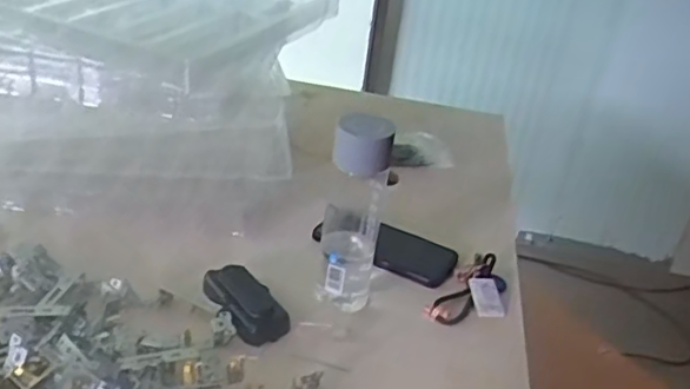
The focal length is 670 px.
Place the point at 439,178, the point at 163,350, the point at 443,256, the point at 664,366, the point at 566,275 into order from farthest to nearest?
the point at 566,275 → the point at 664,366 → the point at 439,178 → the point at 443,256 → the point at 163,350

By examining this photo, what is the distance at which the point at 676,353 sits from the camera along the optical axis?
2.06 meters

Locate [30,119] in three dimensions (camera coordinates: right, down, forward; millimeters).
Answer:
(-372, -88, 788)

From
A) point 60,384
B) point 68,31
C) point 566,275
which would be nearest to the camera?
point 60,384

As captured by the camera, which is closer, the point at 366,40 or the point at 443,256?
the point at 443,256

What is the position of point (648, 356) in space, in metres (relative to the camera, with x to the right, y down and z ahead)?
(0.906, 0.484, 2.000)

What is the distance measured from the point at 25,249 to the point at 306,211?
31.5cm

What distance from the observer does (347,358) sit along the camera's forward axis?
63.5cm

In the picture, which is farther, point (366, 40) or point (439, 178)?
point (366, 40)

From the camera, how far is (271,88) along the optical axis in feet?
2.80

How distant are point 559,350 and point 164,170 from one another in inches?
36.60

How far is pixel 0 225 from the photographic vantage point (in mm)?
784

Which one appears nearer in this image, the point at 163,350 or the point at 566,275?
the point at 163,350

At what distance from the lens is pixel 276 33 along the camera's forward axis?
84.2 cm

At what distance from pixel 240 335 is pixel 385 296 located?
0.572 ft

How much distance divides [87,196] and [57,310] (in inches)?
7.64

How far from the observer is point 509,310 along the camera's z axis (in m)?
0.73

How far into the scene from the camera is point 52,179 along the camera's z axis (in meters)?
0.75

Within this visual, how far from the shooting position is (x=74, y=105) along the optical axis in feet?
2.42

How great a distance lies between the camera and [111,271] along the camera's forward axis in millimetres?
771

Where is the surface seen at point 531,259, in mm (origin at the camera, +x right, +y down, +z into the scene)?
(681, 238, 2440)

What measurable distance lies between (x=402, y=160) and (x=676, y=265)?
1.77 m

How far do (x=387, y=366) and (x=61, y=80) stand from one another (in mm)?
451
